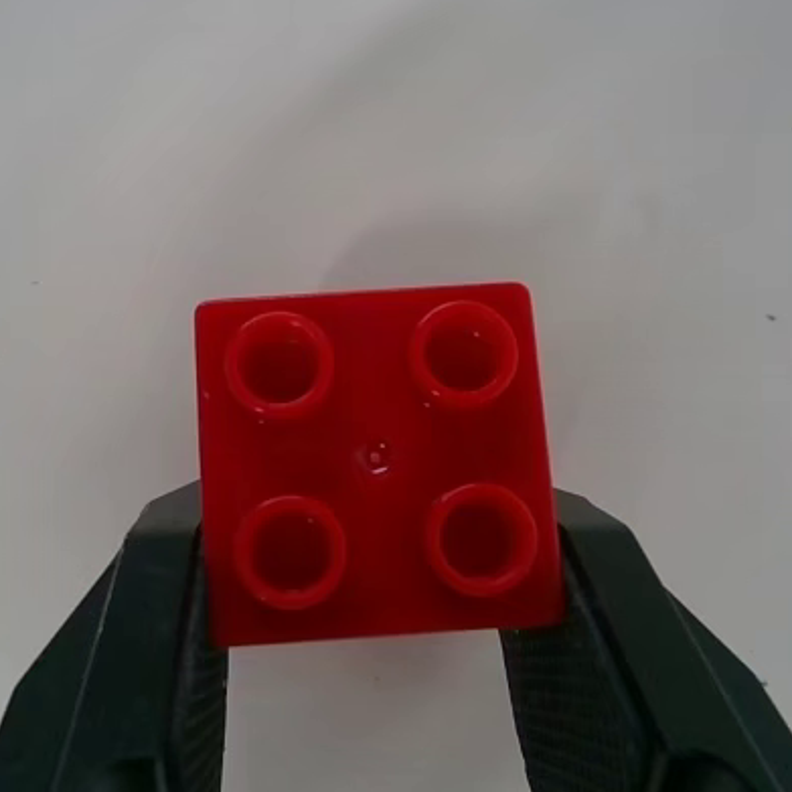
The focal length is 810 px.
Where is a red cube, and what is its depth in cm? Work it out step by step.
Pixel: (377, 456)
Edges: (200, 474), (548, 452)
Size in pixels = √((548 − 200)² + (474 − 452)²) = 349 px
True size ≈ 3.3 cm
Depth = focal length × true size / size in pixels = 810 × 3.3 / 349 = 7.7 cm
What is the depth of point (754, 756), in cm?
5.9
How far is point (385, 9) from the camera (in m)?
0.13
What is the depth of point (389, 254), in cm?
11.6
